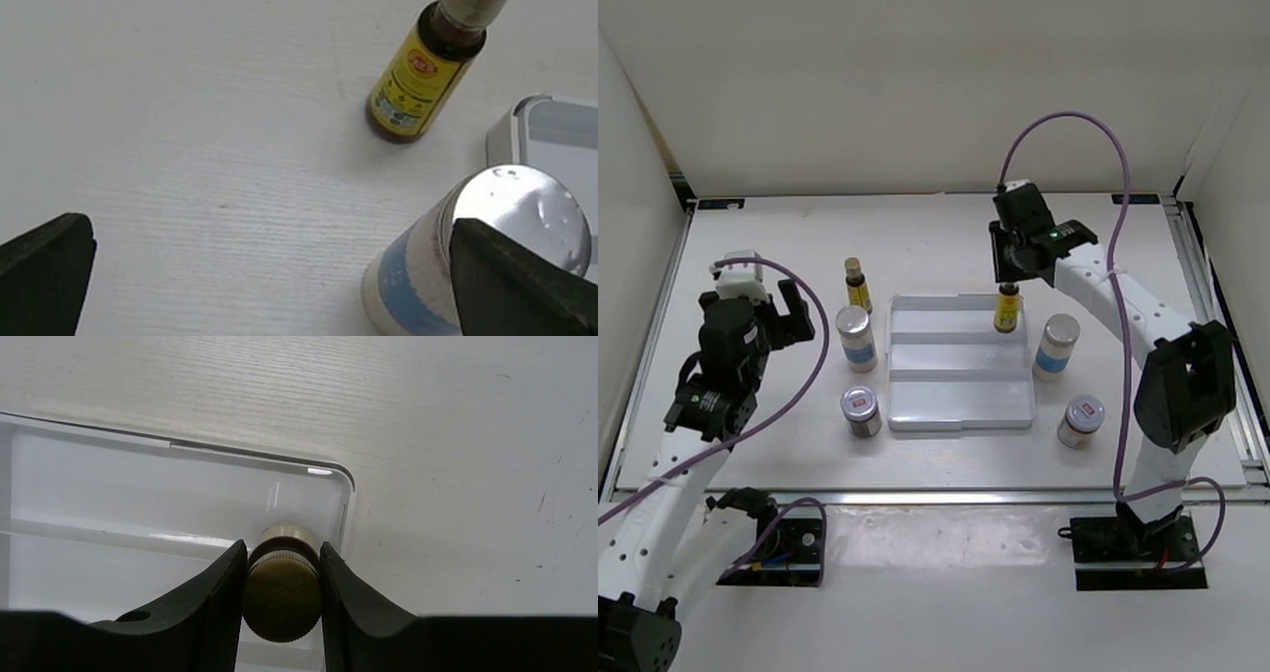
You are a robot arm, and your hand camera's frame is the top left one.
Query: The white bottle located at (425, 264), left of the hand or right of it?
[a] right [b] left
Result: [a] right
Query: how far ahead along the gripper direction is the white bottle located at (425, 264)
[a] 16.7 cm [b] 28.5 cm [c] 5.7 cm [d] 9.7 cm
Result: [c] 5.7 cm
